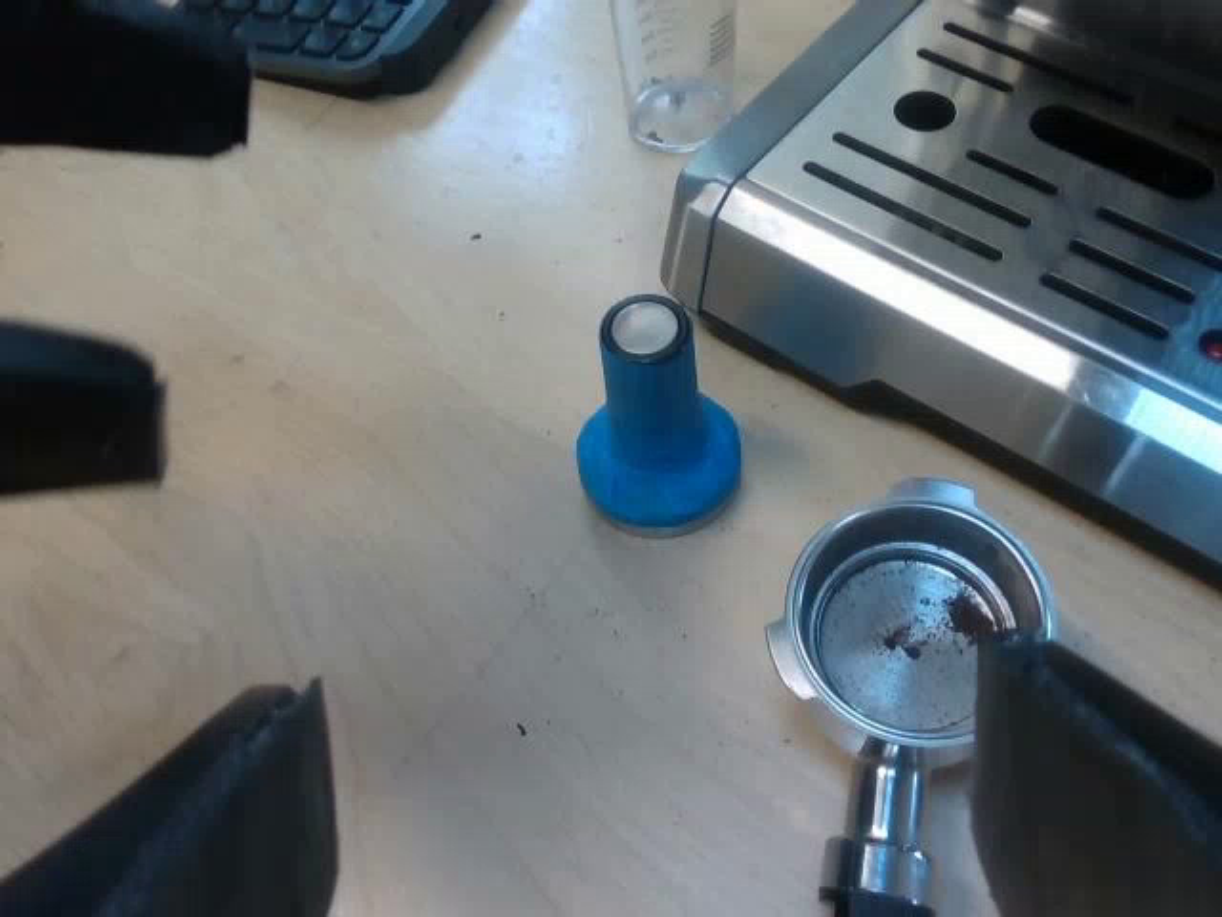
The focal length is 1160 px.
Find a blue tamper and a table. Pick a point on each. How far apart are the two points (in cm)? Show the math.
Blue tamper: pixel (655, 430), depth ≈ 32.9 cm
Table: pixel (382, 572), depth ≈ 35.6 cm
Gap across the image ≈ 9.3 cm
Depth gap = 35.6 - 32.9 = 2.7 cm
Distance = sqrt(gap across the image^2 + depth gap^2) = sqrt(9.3^2 + 2.7^2) = 9.7 cm
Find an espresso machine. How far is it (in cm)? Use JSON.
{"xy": [995, 211], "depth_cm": 34.3}
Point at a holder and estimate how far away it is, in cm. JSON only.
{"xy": [919, 619], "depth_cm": 28.4}
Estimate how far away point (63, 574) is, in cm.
36.4
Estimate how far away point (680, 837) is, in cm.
30.6
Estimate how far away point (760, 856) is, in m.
0.30
